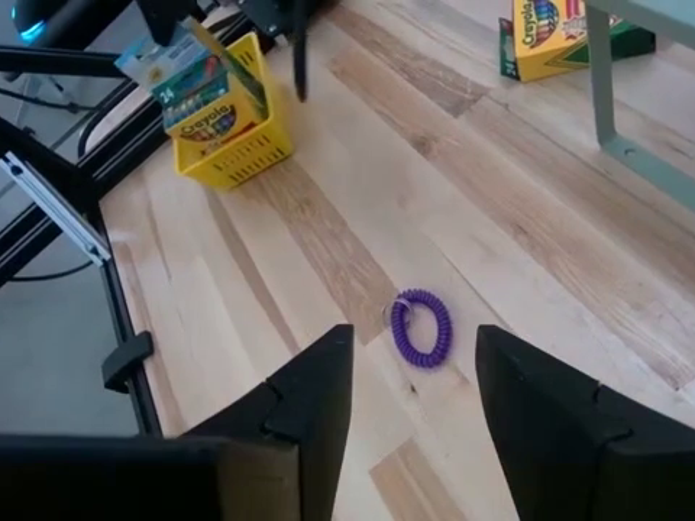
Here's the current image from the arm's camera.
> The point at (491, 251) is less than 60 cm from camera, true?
yes
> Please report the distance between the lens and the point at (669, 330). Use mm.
263 mm
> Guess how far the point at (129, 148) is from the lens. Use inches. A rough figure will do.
24 in
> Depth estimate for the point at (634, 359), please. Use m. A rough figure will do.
0.26 m
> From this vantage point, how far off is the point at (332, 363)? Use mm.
82 mm
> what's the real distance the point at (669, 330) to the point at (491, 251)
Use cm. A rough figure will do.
12 cm
